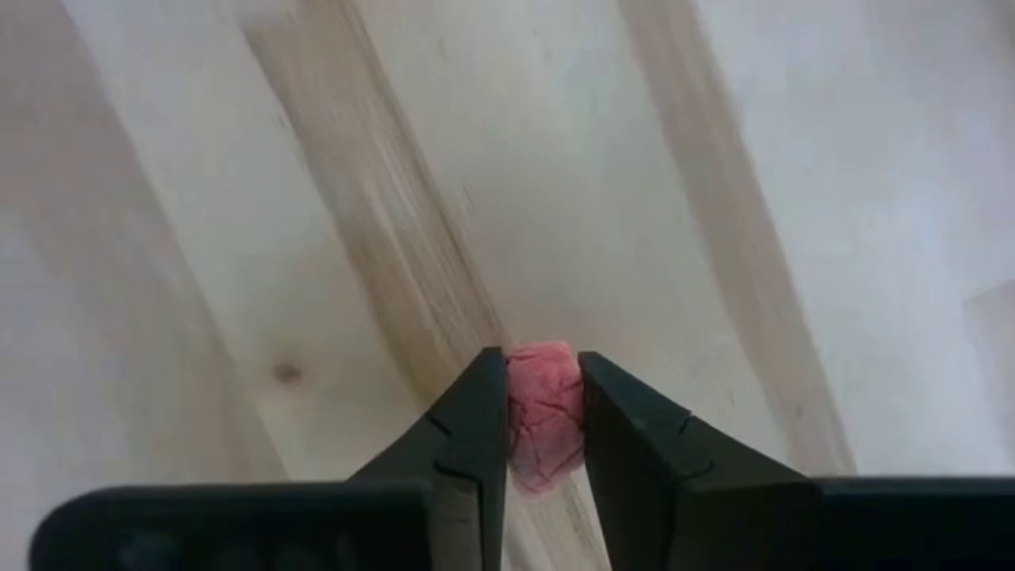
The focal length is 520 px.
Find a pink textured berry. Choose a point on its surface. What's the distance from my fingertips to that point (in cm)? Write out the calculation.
Where the fingertips would meet: pixel (556, 371), depth ~ 10.9 cm
Pink textured berry: pixel (543, 436), depth ~ 9.8 cm
Ahead = object depth - fingertip depth = 9.8 - 10.9 = -1.1 cm
Right of the fingertips ~ -0.4 cm
Down from the fingertips ~ 1.1 cm
Total distance = sqrt(ahead**2 + right**2 + down**2) = sqrt((-1.1)**2 + (-0.4)**2 + 1.1**2) = 1.6 cm
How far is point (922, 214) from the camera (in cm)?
13.6
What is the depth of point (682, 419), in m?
0.074
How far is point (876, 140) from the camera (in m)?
0.133
